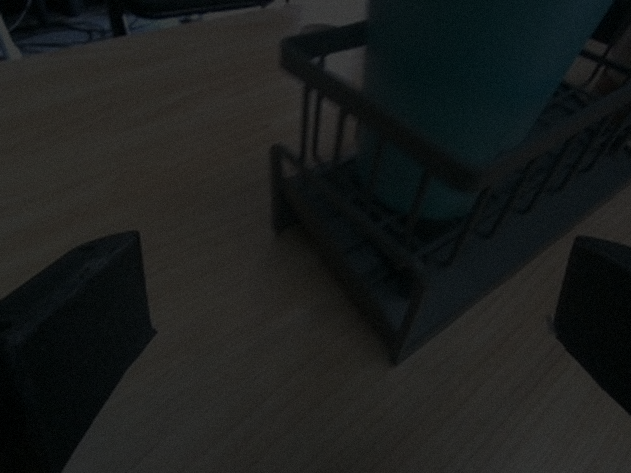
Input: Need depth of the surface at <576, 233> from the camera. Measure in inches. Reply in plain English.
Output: The camera sees the surface at <576, 233> at a depth of 9.8 inches.
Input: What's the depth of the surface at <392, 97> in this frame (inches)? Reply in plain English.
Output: Looking through the camera, the surface at <392, 97> is about 5.8 inches away.
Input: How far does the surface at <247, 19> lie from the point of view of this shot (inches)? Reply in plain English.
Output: The camera is separated from the surface at <247, 19> by 17.0 inches.
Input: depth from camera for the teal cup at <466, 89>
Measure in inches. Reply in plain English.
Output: From the lens, the teal cup at <466, 89> is about 5.2 inches away.
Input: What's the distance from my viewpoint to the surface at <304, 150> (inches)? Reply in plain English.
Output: The camera's distance to the surface at <304, 150> comes out to 7.9 inches.
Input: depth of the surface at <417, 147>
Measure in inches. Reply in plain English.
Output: The surface at <417, 147> sits 4.8 inches from the camera.
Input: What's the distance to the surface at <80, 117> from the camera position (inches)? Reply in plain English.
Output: The distance from the camera to the surface at <80, 117> is 11.5 inches.
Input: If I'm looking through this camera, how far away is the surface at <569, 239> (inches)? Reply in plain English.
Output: Looking through the camera, the surface at <569, 239> is about 9.6 inches away.
